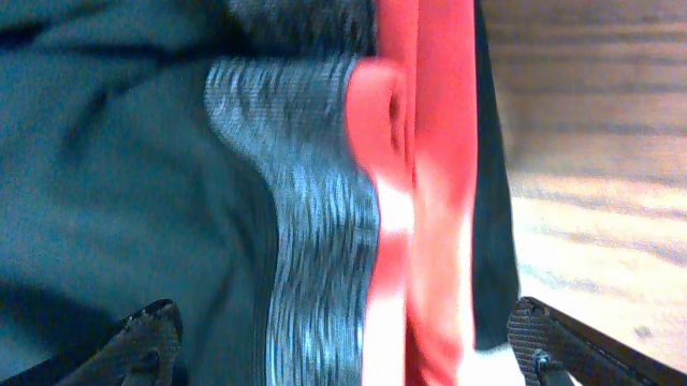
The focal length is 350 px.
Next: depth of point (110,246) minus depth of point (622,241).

The depth of point (110,246) minus the depth of point (622,241) comes out to 3.3 cm.

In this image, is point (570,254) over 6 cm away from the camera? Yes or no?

yes

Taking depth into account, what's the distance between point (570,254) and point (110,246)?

A string stretched from point (570,254) to point (110,246) would measure 18.5 cm.

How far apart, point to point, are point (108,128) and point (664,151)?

From point (108,128) to point (664,151) it is 19.5 cm.

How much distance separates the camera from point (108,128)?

The camera depth at point (108,128) is 13.8 cm.

